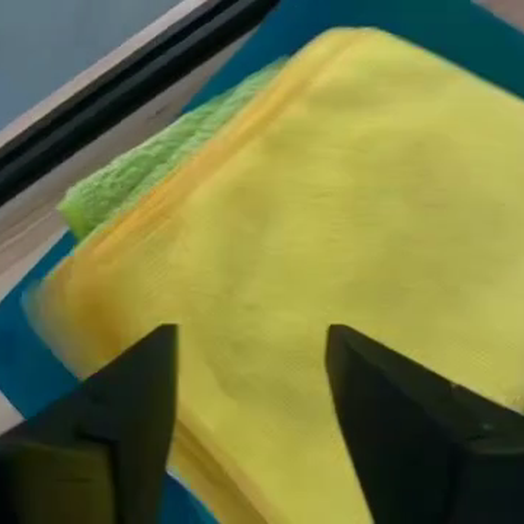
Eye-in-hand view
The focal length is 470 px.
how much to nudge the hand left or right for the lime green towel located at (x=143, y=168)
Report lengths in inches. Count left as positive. 1.8
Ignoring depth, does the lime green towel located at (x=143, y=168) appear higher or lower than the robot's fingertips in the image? higher
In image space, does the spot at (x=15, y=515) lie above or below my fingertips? below
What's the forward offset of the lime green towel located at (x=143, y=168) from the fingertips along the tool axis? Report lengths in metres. 0.133
